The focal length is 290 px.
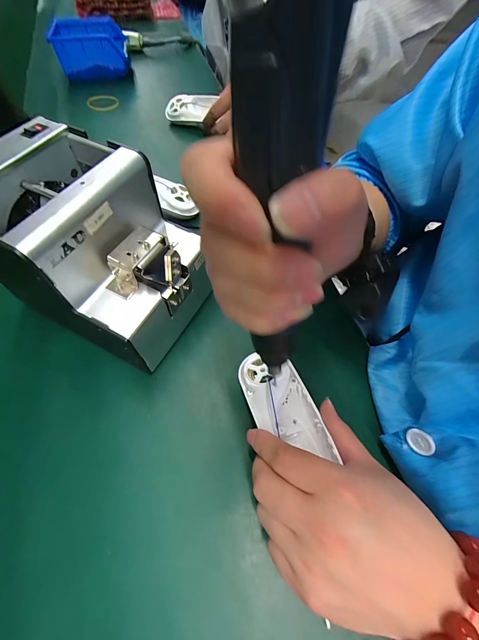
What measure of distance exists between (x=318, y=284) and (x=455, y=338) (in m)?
0.132

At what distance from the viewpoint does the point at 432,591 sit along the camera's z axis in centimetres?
15.4

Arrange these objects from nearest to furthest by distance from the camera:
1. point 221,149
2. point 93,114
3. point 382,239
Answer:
point 221,149 → point 382,239 → point 93,114

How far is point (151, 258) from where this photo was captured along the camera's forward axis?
23.9 cm

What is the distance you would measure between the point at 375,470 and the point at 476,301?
129mm

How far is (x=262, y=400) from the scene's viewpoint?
0.255 meters

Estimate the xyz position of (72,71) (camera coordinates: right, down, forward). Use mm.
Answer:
(-331, -491, 571)

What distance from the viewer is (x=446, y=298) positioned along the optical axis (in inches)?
8.38

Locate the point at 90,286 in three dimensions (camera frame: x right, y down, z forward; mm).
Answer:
(-127, -28, 245)

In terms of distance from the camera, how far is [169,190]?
1.249ft

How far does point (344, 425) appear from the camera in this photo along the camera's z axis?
0.227 metres

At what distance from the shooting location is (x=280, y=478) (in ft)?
0.625

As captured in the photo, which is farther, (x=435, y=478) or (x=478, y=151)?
(x=435, y=478)

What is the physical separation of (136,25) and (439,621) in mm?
1218

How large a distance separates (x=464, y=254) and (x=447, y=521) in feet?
0.600

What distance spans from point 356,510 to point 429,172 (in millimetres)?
251

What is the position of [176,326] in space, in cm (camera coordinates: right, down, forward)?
(-6.3, 0.6, 28.5)

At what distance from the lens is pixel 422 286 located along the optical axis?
28.8cm

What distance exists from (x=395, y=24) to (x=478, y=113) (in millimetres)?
340

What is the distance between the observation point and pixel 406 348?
291 mm

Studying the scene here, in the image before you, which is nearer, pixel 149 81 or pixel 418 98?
pixel 418 98

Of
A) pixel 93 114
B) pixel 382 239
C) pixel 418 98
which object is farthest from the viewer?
pixel 93 114

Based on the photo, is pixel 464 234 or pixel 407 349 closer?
pixel 464 234
